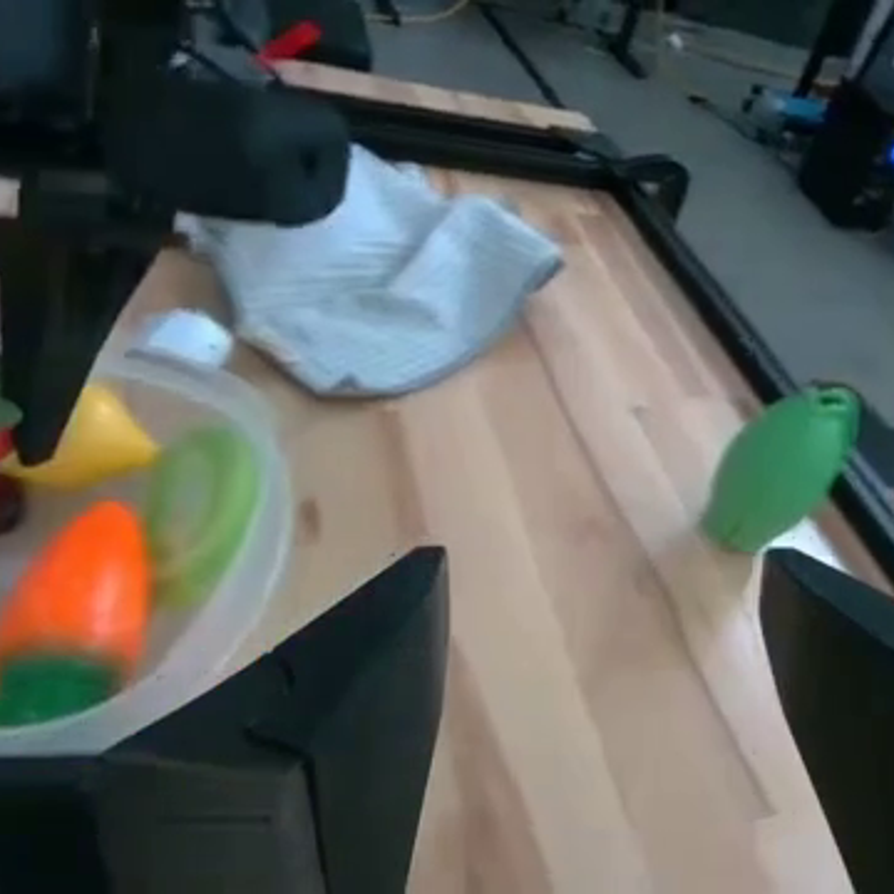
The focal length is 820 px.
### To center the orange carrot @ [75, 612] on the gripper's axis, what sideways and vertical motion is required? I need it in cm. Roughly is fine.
Shift it 15 cm left and 7 cm down.

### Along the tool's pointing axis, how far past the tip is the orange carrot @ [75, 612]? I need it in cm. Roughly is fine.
10 cm along the approach axis.

